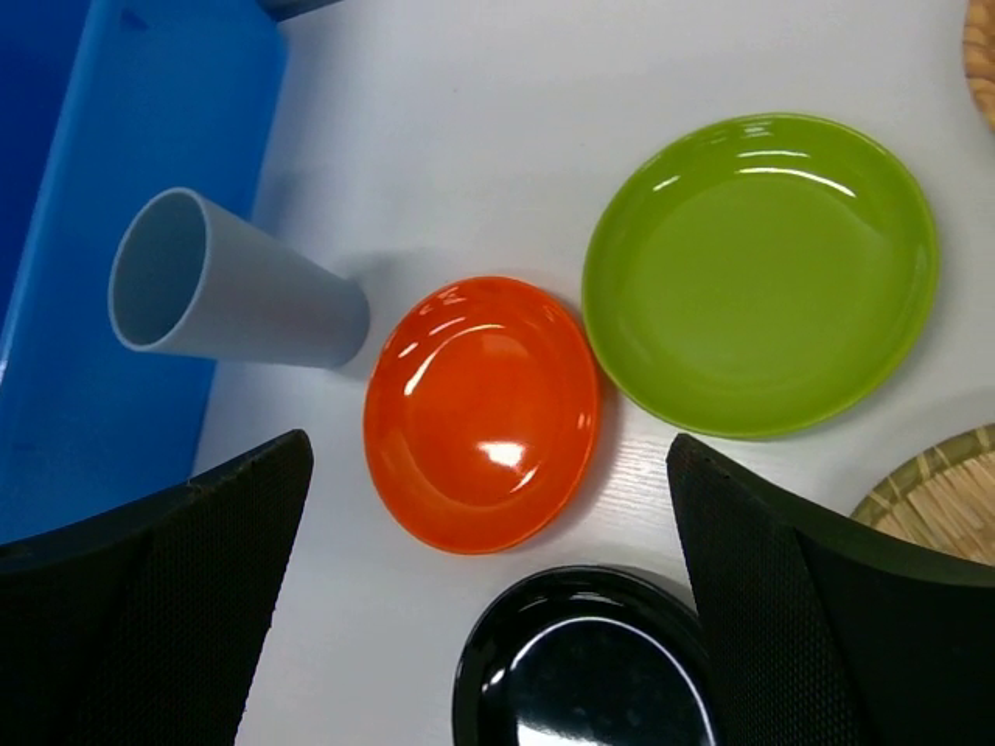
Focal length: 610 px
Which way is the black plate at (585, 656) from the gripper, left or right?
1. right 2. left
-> 1. right
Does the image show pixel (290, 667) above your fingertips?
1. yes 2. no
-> 2. no
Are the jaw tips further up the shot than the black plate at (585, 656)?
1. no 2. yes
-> 2. yes
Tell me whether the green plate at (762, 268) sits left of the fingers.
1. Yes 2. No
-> 2. No
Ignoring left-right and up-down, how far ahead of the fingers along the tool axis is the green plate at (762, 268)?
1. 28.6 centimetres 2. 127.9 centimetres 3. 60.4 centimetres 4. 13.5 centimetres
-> 4. 13.5 centimetres
